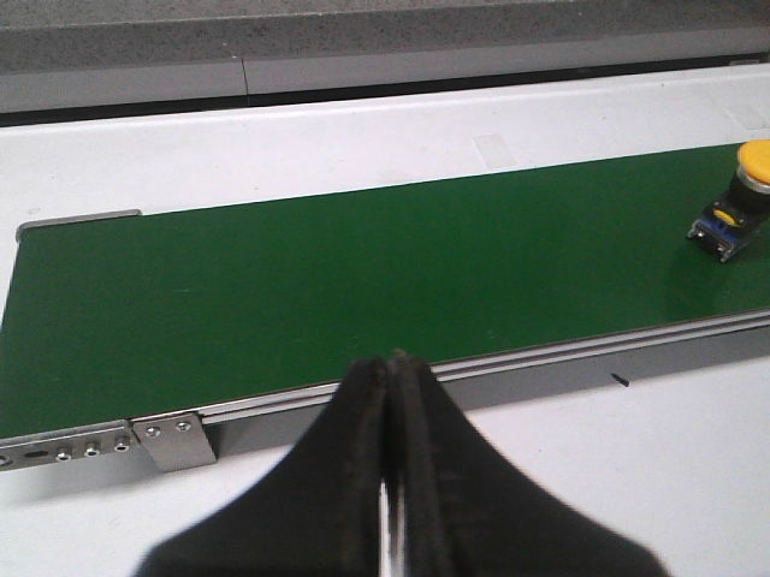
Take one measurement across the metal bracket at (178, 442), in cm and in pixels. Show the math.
Actual span ≈ 3.5 cm
Edges: (143, 447), (208, 438)
Apparent span = √((208 - 143)² + (447 - 438)²) = 66 px
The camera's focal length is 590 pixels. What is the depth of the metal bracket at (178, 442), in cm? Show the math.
Depth = focal length × actual span / apparent span = 590 × 3.5 / 66 = 31.3 cm
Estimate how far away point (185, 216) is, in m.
0.402
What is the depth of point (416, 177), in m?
0.539
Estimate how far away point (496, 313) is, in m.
0.362
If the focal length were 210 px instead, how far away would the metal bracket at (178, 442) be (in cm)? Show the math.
Depth = focal length × actual span / apparent span = 210 × 3.5 / 66 = 11.1 cm
